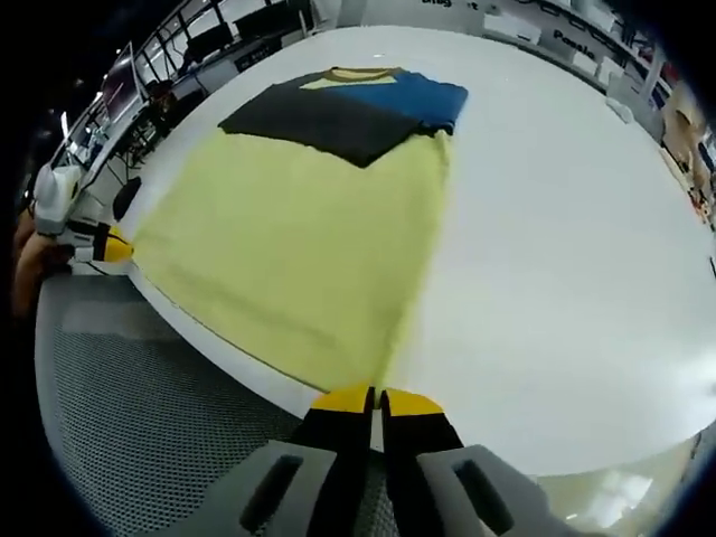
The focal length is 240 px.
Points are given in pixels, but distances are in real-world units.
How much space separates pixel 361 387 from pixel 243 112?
418 mm

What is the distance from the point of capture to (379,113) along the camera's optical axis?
0.22 m

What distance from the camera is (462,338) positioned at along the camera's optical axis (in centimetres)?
13.6

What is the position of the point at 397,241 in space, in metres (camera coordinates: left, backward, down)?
(-0.018, -0.160, -0.027)

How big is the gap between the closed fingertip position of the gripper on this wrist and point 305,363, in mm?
54

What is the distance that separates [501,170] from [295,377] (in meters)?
0.24

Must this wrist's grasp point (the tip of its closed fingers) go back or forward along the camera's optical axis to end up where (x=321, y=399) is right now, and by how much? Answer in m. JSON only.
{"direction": "back", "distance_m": 0.035}

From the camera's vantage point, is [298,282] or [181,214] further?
[181,214]

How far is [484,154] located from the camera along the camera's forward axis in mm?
188

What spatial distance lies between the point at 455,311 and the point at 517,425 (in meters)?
0.09

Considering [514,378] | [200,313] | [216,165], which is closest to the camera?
[514,378]

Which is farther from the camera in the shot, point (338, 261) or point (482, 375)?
point (338, 261)

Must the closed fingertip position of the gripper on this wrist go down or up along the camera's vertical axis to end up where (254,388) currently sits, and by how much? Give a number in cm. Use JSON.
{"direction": "down", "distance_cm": 2.1}

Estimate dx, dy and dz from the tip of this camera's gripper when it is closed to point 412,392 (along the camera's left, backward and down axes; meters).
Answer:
(-0.013, -0.001, 0.012)

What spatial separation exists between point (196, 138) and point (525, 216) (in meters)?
0.51

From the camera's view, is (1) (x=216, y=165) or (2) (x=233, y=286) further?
(1) (x=216, y=165)

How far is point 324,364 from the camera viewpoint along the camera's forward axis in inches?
5.45

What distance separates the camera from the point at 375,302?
145 millimetres

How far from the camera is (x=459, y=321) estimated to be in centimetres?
13.9

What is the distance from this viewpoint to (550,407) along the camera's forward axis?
11.0 centimetres

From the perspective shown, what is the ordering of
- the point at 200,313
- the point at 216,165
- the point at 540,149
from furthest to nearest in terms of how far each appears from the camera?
the point at 216,165 → the point at 540,149 → the point at 200,313

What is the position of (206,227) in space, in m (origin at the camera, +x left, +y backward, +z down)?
(0.164, -0.189, -0.052)

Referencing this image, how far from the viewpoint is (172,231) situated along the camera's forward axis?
0.20 metres

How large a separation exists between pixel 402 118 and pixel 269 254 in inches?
7.74

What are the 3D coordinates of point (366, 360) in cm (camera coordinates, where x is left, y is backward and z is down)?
(0.3, -13.6, 4.9)

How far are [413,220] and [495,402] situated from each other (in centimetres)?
13.7

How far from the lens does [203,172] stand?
0.739 ft
